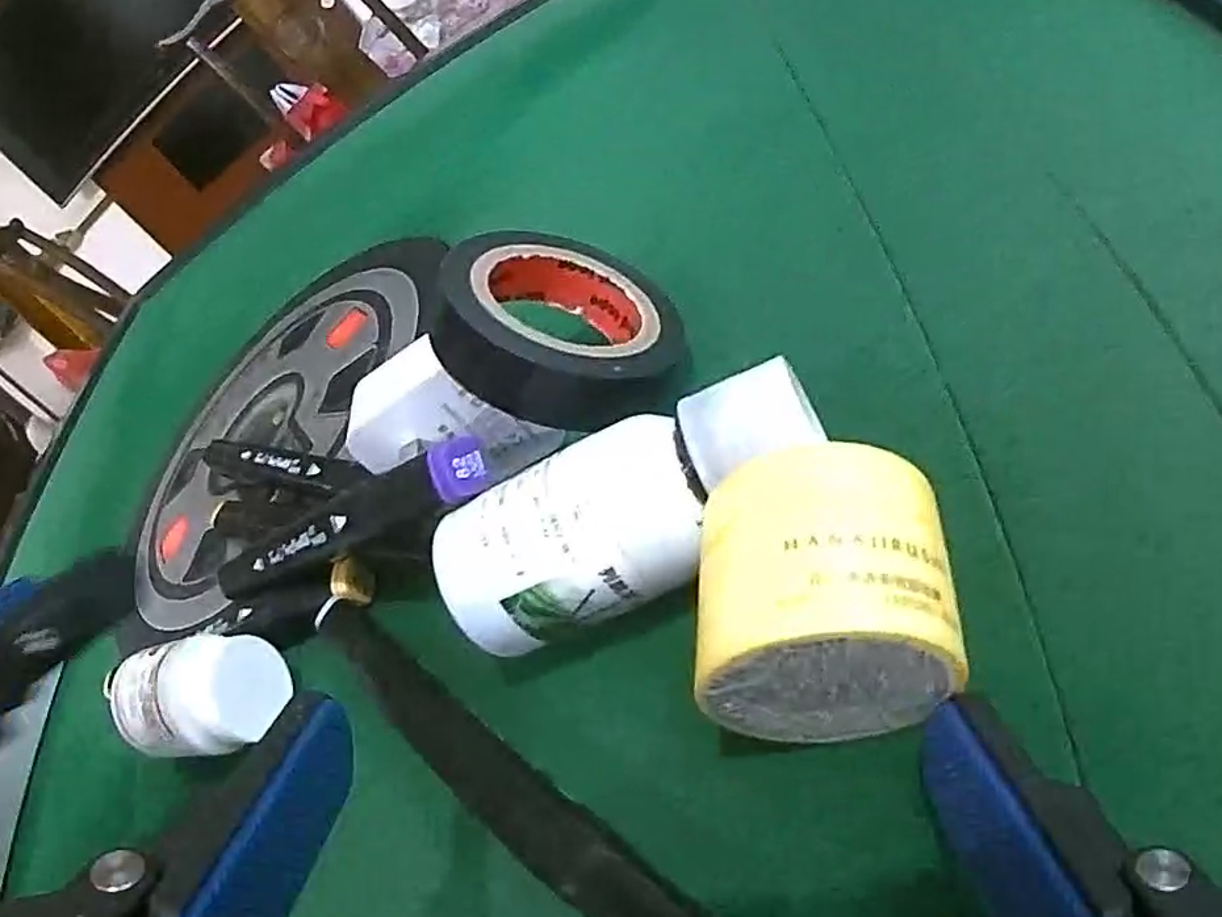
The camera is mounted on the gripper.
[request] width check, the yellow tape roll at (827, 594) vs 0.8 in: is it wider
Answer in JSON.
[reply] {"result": true}
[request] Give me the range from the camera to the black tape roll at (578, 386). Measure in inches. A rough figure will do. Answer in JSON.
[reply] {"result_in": 7}
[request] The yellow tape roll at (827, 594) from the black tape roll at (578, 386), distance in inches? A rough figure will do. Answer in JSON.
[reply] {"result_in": 3}
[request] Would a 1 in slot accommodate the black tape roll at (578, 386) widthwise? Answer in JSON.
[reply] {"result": false}
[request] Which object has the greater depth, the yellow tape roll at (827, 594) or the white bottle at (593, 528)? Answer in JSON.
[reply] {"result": "white bottle"}
